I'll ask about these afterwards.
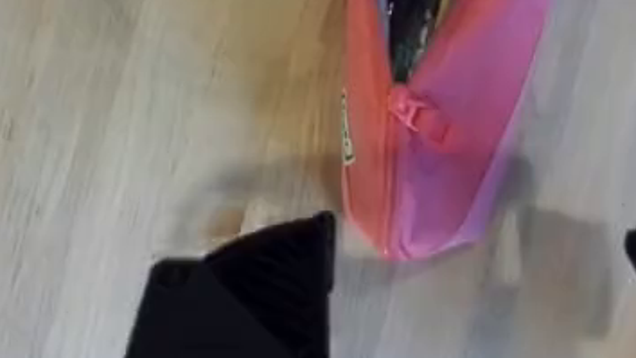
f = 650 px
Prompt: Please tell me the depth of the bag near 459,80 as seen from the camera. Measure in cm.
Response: 29.7cm, roughly.

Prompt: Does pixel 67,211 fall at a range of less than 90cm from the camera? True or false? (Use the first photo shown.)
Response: True.

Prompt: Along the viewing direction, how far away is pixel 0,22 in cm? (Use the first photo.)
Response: Around 39.4cm.

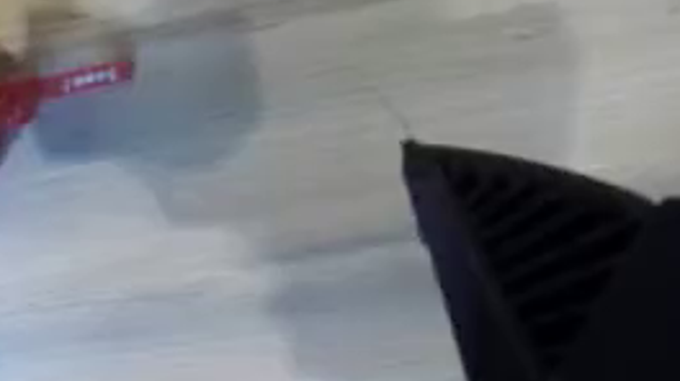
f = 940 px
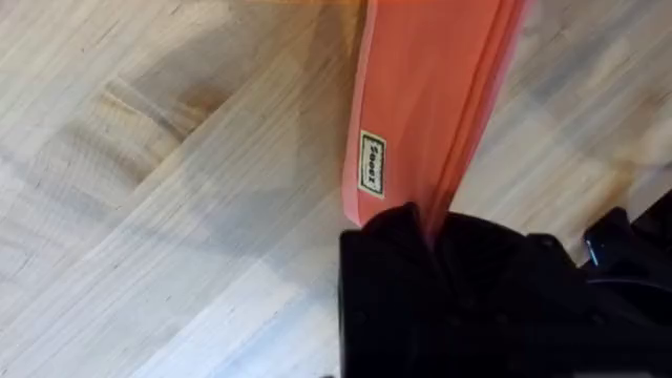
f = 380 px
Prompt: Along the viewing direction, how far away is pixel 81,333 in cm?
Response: It's roughly 24.8cm from the lens.

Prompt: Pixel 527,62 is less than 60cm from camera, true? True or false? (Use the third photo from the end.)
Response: True.

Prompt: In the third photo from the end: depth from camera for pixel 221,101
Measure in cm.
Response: Close to 38.0cm.

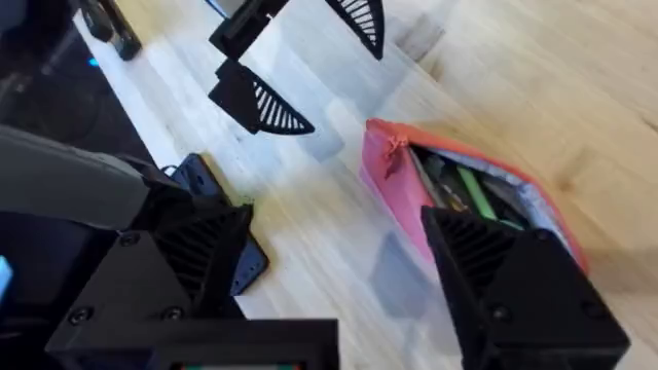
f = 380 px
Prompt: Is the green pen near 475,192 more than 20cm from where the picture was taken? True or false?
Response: True.

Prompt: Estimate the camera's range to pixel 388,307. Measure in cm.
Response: 39.7cm from the camera.

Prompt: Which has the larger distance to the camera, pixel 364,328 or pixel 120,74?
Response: It's pixel 120,74.

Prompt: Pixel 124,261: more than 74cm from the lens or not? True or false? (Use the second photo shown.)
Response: False.

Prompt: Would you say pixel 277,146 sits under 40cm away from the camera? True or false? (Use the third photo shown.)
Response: True.

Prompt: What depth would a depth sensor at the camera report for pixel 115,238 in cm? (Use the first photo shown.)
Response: Close to 37.8cm.

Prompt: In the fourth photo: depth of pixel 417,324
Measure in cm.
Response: Its depth is about 38.2cm.

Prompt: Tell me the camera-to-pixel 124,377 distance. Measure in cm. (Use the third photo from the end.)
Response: That's 36.3cm.

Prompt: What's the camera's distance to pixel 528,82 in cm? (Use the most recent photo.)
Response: About 37.0cm.

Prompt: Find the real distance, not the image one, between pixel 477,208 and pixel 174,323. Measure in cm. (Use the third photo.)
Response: It comes to 24.6cm.

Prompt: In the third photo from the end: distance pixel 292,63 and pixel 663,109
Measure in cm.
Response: Somewhere around 13.4cm.

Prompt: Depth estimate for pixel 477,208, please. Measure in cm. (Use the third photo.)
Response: Maybe 31.2cm.

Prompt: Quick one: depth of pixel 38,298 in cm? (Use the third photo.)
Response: Looks like 23.0cm.

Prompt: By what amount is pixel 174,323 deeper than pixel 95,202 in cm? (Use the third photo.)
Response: Estimated 5.0cm.

